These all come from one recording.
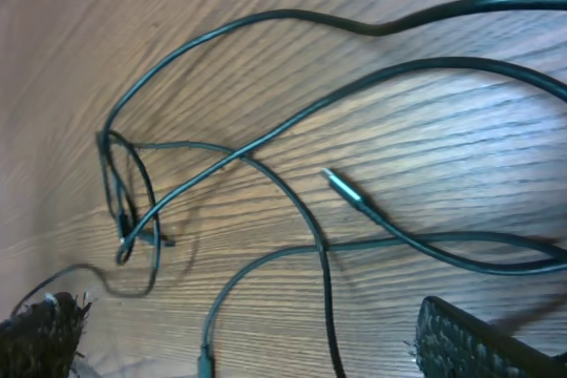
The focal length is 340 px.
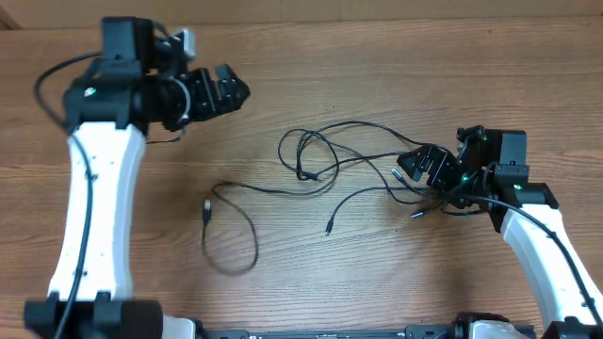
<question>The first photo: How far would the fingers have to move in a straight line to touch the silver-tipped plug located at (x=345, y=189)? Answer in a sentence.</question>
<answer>It measures 112 mm.</answer>
